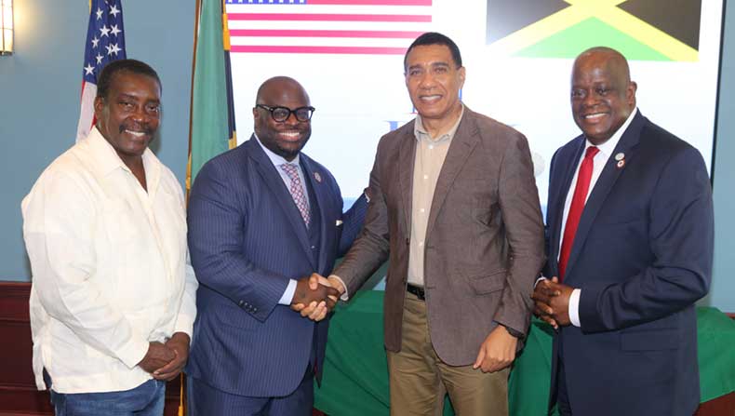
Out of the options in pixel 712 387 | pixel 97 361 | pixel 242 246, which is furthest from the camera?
pixel 712 387

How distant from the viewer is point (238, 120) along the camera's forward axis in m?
3.79

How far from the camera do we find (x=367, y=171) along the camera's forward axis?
12.4ft

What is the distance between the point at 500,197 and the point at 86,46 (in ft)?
8.02

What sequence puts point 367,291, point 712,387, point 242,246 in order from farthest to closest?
point 367,291, point 712,387, point 242,246

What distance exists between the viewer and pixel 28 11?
12.5 feet

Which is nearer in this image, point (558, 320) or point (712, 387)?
point (558, 320)

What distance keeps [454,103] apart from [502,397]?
44.2 inches

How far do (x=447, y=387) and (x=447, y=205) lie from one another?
0.71m

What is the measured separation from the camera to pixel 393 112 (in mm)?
3730

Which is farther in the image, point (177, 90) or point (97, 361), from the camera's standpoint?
point (177, 90)

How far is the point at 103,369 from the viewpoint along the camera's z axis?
1931mm

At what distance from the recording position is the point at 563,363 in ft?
7.32

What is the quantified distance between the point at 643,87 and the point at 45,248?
3.26 m

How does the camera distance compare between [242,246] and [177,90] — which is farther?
[177,90]

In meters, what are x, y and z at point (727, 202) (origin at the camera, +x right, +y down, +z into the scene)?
(2.20, -0.03, 3.68)

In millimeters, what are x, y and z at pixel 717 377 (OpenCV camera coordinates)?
(1736, 839, 2986)

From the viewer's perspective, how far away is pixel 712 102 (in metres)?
3.56

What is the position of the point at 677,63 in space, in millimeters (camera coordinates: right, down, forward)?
(1827, -849, 3547)

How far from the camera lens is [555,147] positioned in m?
3.69

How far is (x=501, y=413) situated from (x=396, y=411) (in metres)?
0.44

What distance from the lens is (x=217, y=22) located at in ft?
10.9

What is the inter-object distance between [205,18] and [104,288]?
190cm
